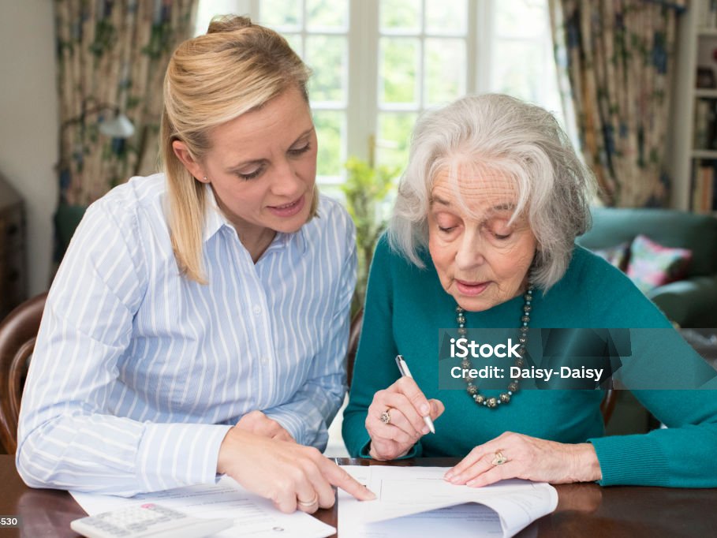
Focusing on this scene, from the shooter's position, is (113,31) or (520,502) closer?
(520,502)

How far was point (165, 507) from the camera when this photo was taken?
108cm

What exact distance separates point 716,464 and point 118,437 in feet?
2.76

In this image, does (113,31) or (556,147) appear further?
(113,31)

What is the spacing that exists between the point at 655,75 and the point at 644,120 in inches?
10.5

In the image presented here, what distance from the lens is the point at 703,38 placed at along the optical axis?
5.08 metres

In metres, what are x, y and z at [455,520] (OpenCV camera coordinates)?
(0.12, 0.32, 1.09)

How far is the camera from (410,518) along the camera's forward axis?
110cm

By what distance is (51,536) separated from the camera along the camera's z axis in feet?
3.33

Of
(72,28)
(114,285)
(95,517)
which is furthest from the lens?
(72,28)

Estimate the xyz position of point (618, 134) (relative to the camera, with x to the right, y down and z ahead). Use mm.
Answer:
(1526, -791, 5033)

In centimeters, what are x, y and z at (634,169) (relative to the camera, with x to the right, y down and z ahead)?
(163, -58, 504)

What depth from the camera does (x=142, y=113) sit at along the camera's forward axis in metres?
4.72

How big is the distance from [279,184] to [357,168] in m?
3.36

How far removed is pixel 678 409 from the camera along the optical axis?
1.36 m

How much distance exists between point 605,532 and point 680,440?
0.27 metres

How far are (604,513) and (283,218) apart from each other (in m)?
0.69

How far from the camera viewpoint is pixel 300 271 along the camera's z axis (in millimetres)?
1573

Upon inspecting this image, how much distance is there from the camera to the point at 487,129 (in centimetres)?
135

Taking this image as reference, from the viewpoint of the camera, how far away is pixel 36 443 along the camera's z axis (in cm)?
116

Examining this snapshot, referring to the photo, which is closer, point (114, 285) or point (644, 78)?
point (114, 285)

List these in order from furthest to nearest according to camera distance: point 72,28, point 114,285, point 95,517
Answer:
point 72,28 > point 114,285 > point 95,517

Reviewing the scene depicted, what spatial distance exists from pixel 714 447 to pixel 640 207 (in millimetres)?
4073
